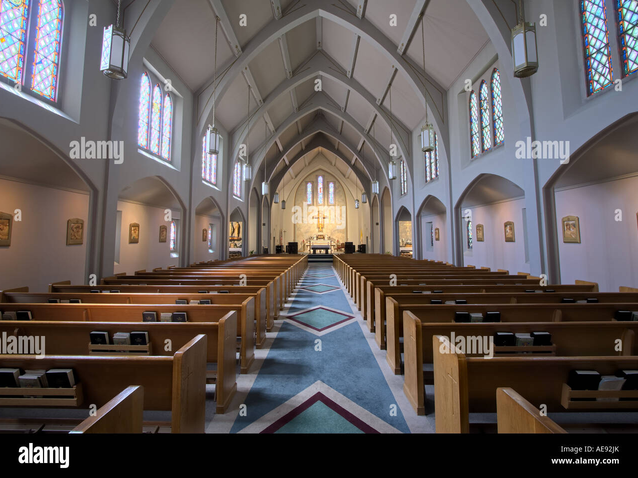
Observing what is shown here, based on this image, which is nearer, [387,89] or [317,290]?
[317,290]

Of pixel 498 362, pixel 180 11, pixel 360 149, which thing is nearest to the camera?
pixel 498 362

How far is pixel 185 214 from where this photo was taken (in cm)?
871

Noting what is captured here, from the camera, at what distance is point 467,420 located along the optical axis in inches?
59.6

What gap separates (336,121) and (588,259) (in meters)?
14.1

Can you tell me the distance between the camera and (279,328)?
452 cm

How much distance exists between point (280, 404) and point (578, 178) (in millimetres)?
7156

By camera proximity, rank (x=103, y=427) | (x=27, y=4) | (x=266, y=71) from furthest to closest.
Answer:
(x=266, y=71) → (x=27, y=4) → (x=103, y=427)

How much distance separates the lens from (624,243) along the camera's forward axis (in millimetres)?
5292

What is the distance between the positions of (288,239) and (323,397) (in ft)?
70.1

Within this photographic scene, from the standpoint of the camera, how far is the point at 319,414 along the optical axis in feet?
7.23

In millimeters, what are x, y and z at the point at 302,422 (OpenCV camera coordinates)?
(-123, 1358, 2099)

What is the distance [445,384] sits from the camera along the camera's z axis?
1706mm

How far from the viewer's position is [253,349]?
11.2ft

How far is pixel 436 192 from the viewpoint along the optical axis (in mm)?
10130

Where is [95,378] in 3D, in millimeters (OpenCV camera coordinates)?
(-1268, 792, 1610)

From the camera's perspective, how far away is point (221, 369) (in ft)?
7.49

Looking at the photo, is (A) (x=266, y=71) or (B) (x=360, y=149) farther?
(B) (x=360, y=149)

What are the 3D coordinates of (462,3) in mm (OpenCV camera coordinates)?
(3231, -5330, 6430)

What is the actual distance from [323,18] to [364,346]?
11.0 m

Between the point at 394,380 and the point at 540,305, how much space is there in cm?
164

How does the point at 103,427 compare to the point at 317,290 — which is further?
the point at 317,290

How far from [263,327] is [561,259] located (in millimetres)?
6937
